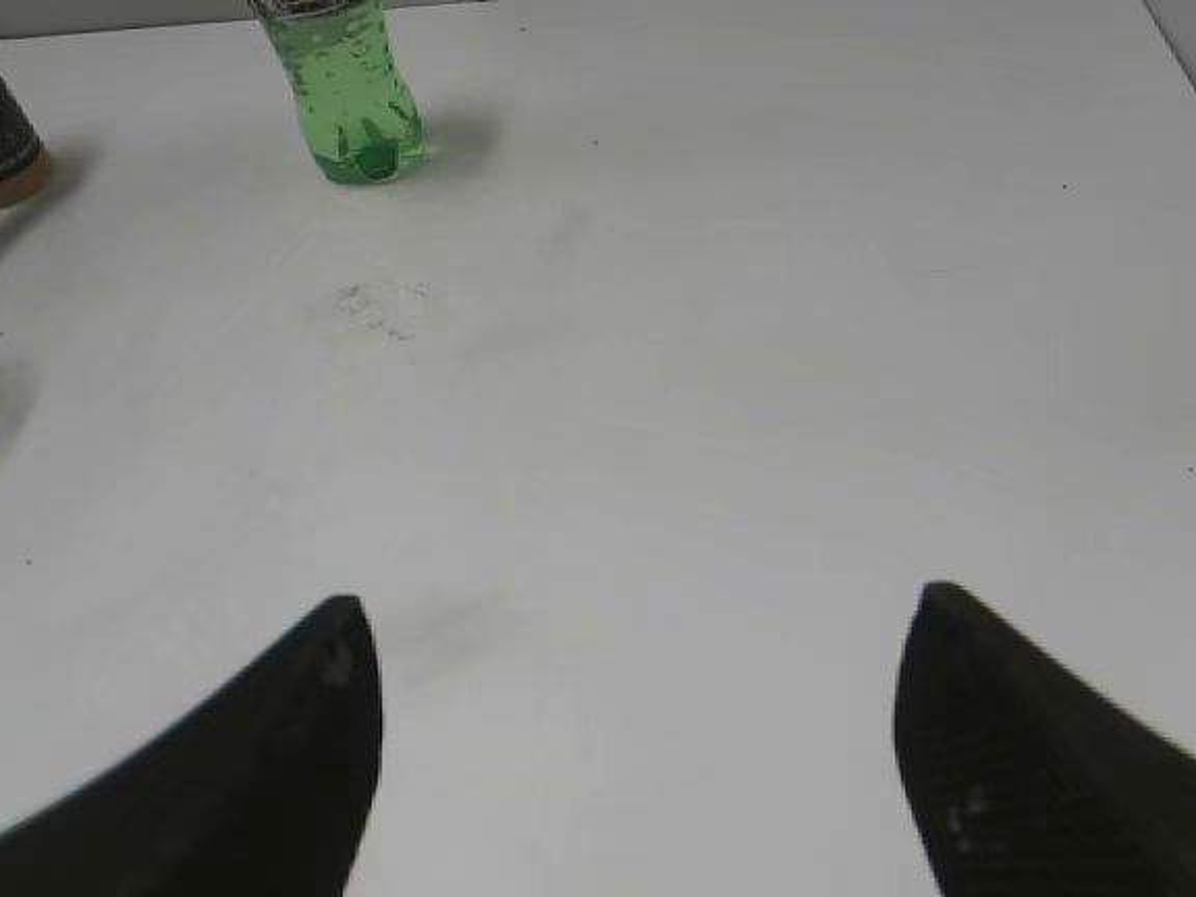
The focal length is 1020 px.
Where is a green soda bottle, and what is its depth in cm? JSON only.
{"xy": [360, 115], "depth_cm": 51.0}
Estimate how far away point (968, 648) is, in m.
0.103
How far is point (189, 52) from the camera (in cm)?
61.6
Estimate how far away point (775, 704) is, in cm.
35.7
